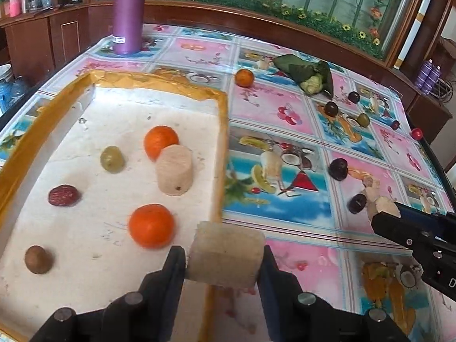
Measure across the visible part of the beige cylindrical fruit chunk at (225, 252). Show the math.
Real size ≈ 3.1 cm
Opposite edges: (219, 286), (231, 224)
Apparent size = √((231 - 219)² + (286 - 224)²) = 63 px
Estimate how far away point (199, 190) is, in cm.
22.4
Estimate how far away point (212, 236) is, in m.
0.113
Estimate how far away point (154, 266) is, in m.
0.172
